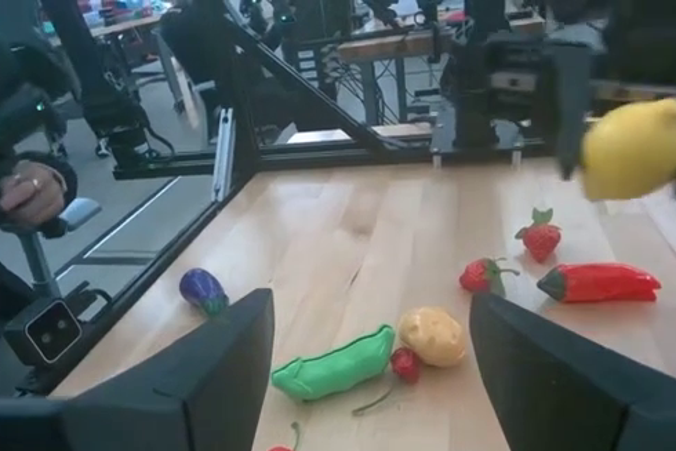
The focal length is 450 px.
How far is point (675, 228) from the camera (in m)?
0.430
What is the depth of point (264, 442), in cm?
30.4
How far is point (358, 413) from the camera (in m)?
0.311
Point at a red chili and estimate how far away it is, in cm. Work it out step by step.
Position in the image: (575, 283)
Edge pixels: (598, 264), (598, 301)
Size in pixels = 301 - 264 = 37 px
True size ~ 3.0 cm
Distance from the camera = focal length * true size / size in pixels = 450 * 3.0 / 37 = 36.5 cm
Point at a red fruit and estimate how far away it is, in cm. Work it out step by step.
Position in the image: (542, 235)
Edge pixels: (530, 226), (557, 245)
Size in pixels = sqrt((557 - 530)**2 + (245 - 226)**2) = 33 px
True size ~ 3.0 cm
Distance from the camera = focal length * true size / size in pixels = 450 * 3.0 / 33 = 40.9 cm
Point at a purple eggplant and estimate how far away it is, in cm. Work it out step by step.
Position in the image: (202, 290)
Edge pixels: (191, 304), (217, 279)
Size in pixels = sqrt((217 - 191)**2 + (304 - 279)**2) = 36 px
True size ~ 3.4 cm
Distance from the camera = focal length * true size / size in pixels = 450 * 3.4 / 36 = 42.5 cm
